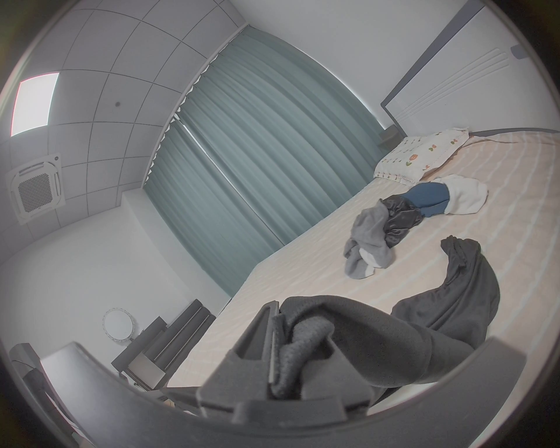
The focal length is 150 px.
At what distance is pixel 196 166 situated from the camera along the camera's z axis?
185.6cm

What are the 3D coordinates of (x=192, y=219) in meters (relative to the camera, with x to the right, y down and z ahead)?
(-1.401, -0.078, 2.203)

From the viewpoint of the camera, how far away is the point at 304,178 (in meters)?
1.566

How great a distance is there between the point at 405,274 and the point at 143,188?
12.487 feet

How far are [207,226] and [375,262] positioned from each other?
223.0 centimetres

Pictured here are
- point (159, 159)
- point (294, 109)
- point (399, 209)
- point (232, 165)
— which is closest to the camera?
point (399, 209)

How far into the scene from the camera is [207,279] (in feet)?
8.144

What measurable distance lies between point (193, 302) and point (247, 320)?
79.72 inches

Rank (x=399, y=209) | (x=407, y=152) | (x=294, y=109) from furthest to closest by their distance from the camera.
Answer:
(x=294, y=109) → (x=407, y=152) → (x=399, y=209)

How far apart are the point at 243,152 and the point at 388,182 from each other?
1497 millimetres

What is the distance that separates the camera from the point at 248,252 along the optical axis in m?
2.093

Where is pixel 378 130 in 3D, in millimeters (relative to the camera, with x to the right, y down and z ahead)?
(997, -955, 1202)

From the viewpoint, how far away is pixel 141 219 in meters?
2.087

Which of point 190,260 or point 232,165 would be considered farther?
point 190,260

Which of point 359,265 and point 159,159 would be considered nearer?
point 359,265

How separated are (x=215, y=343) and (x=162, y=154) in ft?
9.069

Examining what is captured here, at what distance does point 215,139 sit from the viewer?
1661 millimetres

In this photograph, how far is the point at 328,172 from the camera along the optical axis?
1.477 meters

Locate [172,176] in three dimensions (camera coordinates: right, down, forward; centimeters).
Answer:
(-172.0, -76.5, 204.3)

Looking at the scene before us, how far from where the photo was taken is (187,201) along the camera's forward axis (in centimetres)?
210.3

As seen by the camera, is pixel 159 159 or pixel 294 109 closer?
pixel 294 109

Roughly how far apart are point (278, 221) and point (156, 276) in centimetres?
232.3

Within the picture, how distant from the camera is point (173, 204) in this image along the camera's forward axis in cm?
222.3
